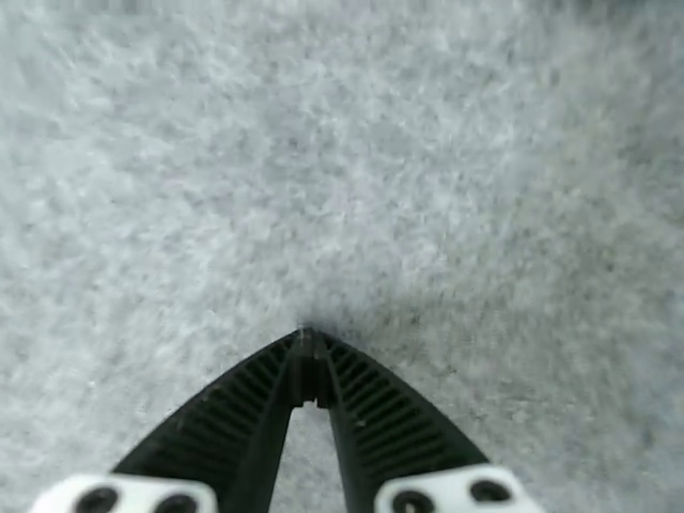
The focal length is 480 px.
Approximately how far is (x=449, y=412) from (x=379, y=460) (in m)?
0.051

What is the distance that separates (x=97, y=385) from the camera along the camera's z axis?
131mm

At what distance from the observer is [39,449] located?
13.9 cm

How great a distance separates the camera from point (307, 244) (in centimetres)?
11.6

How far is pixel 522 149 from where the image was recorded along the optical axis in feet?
0.351

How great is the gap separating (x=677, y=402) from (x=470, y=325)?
58mm

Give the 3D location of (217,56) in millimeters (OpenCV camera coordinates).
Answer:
(-24, -42, 104)

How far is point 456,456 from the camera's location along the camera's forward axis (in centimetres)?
8.3

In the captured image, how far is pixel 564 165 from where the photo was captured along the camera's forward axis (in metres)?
0.107

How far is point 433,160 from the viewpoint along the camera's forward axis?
0.356 feet

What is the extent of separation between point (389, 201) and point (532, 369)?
5.7 centimetres

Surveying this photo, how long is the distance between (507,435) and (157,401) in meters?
0.094

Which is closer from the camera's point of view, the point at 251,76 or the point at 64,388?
the point at 251,76

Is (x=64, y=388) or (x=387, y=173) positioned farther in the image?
(x=64, y=388)

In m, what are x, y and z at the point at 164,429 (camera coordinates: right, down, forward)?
(-0.030, 0.032, 0.089)

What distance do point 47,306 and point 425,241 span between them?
96mm

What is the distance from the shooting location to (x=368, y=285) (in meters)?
0.118

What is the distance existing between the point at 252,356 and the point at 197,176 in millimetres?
43

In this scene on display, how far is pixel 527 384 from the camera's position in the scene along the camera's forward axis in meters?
0.125

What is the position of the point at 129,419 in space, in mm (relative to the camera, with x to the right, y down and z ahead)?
(-55, 46, 134)

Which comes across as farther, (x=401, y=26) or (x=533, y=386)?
(x=533, y=386)
